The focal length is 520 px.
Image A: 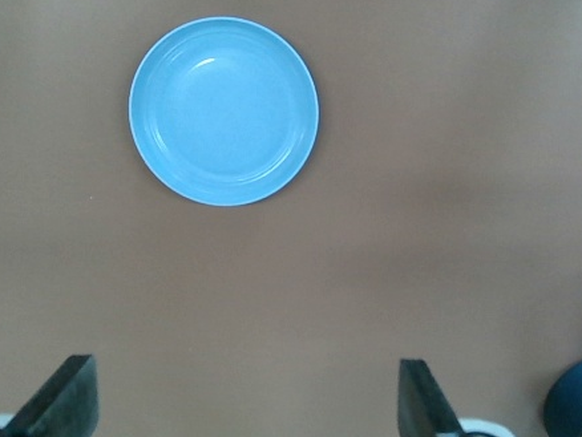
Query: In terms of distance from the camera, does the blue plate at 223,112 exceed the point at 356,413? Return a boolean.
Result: False
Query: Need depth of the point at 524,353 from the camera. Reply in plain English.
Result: The distance from the camera to the point at 524,353 is 656 mm.
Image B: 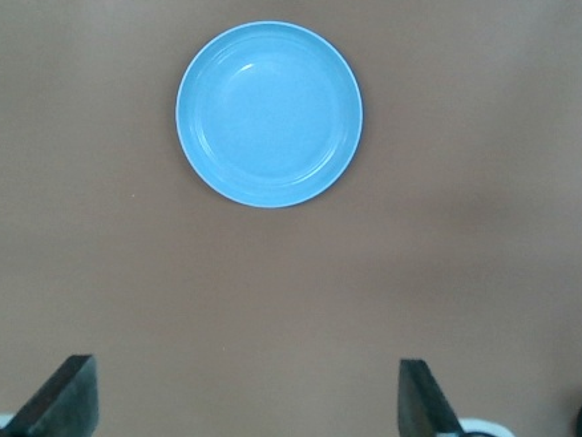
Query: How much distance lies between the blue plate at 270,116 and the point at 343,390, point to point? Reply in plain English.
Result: The 3D distance between the blue plate at 270,116 and the point at 343,390 comes to 356 mm.
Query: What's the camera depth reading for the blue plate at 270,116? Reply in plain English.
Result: Relative to the camera, the blue plate at 270,116 sits at a depth of 558 mm.
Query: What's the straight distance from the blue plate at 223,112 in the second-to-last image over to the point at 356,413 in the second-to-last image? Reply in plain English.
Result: Between the blue plate at 223,112 in the second-to-last image and the point at 356,413 in the second-to-last image, the distance is 416 mm.
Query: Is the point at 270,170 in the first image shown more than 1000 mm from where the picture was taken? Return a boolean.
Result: False
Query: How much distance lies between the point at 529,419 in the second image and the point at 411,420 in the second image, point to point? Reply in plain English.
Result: The point at 529,419 in the second image and the point at 411,420 in the second image sit about 637 mm from each other.
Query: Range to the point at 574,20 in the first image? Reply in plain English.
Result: The point at 574,20 in the first image is at a depth of 536 mm.
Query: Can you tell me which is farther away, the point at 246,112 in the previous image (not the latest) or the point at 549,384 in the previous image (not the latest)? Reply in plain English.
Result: Between the point at 246,112 in the previous image (not the latest) and the point at 549,384 in the previous image (not the latest), the one lying at greater depth is the point at 549,384 in the previous image (not the latest).
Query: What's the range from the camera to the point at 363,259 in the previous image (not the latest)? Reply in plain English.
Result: The depth of the point at 363,259 in the previous image (not the latest) is 610 mm.
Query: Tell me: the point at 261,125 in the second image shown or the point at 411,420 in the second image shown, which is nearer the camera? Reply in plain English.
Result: Comparing the point at 261,125 in the second image shown and the point at 411,420 in the second image shown, the smaller distance from the camera belongs to the point at 411,420 in the second image shown.
